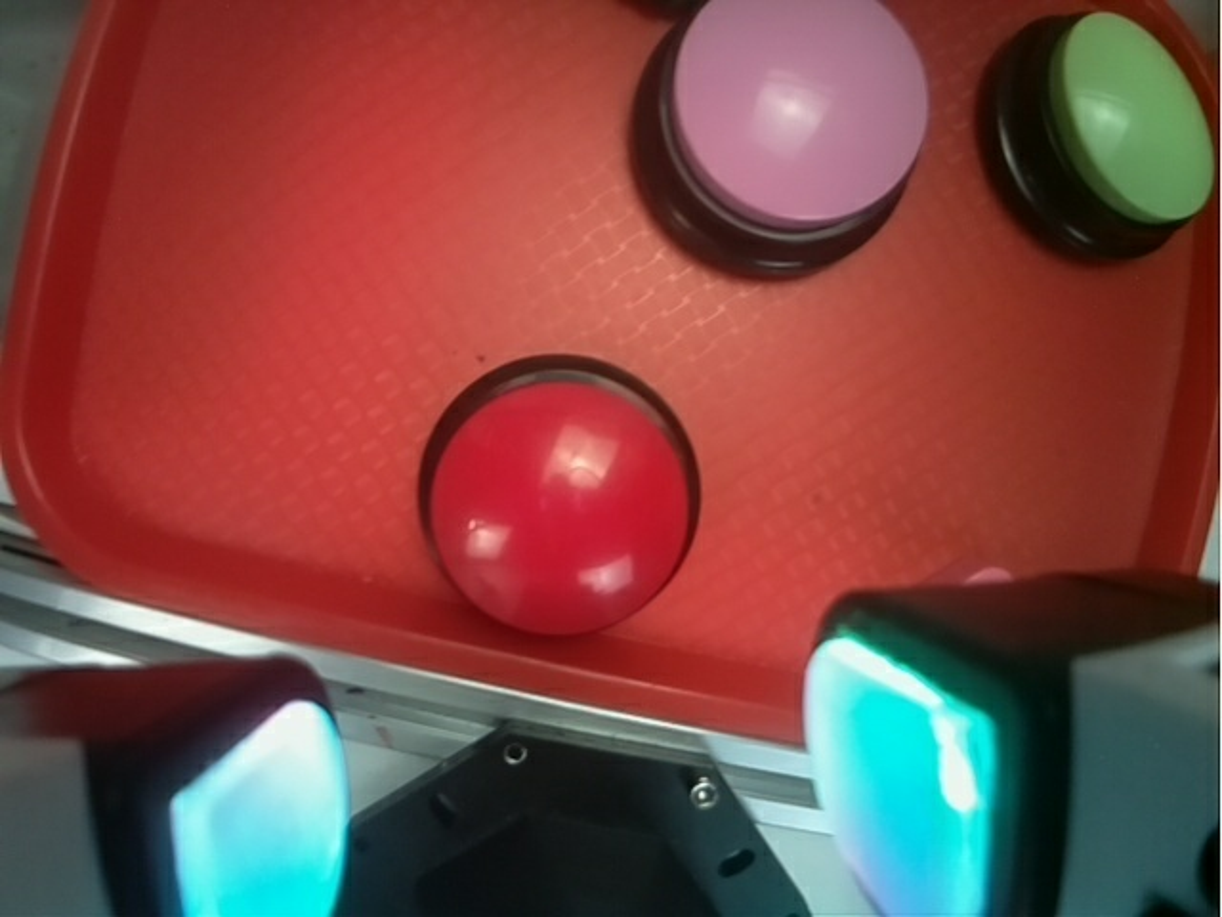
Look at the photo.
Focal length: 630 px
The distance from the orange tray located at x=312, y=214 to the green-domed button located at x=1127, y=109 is 251 millimetres.
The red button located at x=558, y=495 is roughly 76 millimetres across.
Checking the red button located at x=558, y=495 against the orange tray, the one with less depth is the red button.
